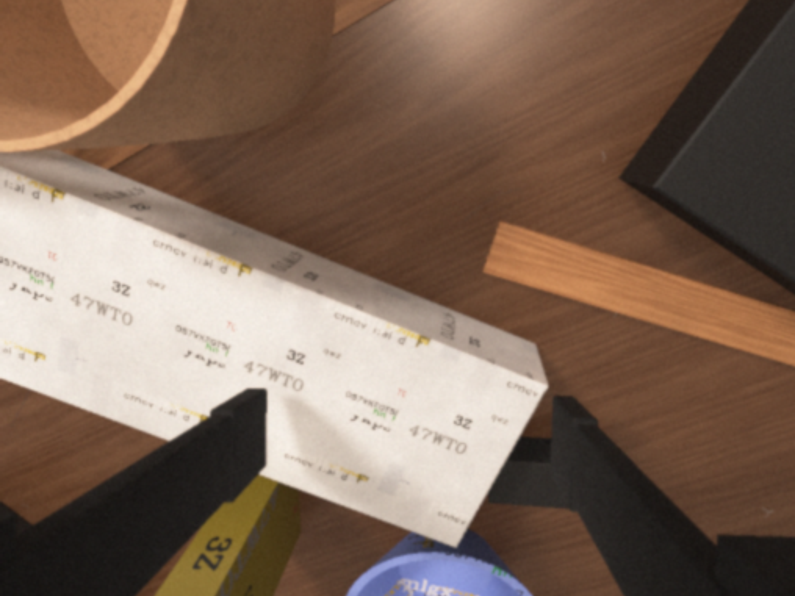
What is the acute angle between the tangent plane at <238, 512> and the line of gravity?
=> 0 deg
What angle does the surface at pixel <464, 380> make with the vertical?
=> 90 deg
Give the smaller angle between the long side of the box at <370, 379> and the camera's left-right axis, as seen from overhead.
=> 20 deg
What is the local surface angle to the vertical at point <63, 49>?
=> 4 deg
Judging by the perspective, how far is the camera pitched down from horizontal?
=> 68 deg
